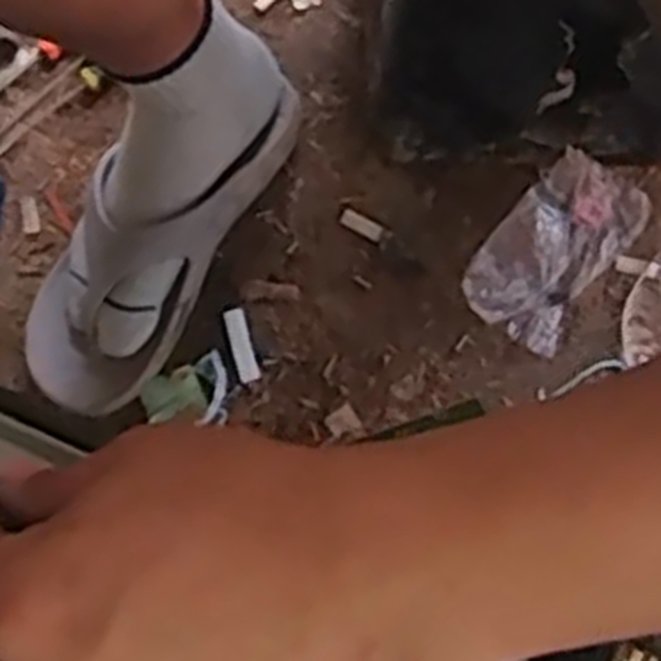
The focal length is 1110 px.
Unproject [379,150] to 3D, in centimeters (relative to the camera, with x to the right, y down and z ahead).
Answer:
(3.4, -12.7, 77.5)

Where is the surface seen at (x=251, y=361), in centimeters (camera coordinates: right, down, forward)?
(-5.6, 2.2, 78.7)

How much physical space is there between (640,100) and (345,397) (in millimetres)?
287

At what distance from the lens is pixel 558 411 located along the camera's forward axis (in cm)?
24.2

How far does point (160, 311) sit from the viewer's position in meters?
0.740

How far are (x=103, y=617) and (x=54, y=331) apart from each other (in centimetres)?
53.8

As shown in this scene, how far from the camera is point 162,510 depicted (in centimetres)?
25.3

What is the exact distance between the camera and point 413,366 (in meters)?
0.777

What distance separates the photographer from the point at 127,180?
0.720 metres

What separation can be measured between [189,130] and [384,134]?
14.0 cm

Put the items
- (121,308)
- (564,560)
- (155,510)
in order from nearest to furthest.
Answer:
(564,560), (155,510), (121,308)

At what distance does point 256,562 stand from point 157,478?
0.033 metres

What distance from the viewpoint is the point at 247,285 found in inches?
31.21

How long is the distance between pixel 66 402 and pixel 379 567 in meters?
0.536

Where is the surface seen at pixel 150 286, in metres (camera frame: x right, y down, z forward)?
(-0.119, -0.029, 0.732)

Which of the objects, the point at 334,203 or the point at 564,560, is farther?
the point at 334,203

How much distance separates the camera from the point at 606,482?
226 mm

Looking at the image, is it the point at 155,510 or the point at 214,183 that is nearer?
the point at 155,510

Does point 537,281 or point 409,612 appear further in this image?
point 537,281

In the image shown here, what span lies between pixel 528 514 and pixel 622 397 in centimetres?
3.7

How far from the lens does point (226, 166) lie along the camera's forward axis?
0.742 m

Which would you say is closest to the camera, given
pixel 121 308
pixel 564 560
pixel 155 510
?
pixel 564 560

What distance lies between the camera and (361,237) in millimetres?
792
